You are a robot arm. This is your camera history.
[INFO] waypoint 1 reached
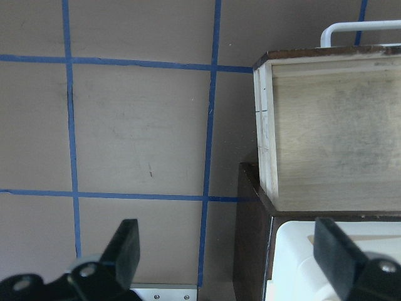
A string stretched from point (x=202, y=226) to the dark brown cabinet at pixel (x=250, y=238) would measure 6 in.
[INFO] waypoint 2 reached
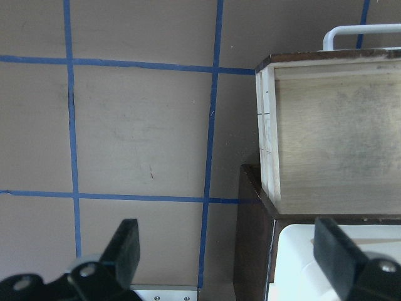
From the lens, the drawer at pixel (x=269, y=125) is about 14 in away.
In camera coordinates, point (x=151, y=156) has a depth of 21 in.
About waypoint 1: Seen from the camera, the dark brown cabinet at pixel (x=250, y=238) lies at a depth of 17 in.
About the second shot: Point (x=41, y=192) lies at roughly 21 in from the camera.
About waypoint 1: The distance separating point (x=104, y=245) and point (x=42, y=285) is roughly 20 in.
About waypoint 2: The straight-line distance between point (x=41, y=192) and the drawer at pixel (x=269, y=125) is 17 in.
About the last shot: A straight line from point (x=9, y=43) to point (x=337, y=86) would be 20 in long.
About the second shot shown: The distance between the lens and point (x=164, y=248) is 22 in.
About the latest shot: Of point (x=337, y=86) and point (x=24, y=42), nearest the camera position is point (x=337, y=86).
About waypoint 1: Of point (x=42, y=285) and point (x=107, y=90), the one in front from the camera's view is point (x=42, y=285).
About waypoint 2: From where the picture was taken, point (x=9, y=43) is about 18 in away.
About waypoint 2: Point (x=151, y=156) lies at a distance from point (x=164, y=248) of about 7 in.
